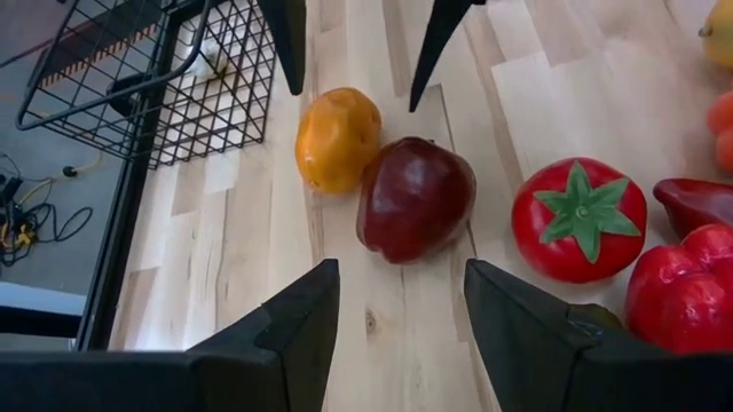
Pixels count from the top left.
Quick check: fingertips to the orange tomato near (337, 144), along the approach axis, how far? 179mm
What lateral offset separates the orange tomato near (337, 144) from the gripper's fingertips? left by 35mm
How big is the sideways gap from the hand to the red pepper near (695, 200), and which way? right by 164mm
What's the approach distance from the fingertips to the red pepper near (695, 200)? 90mm
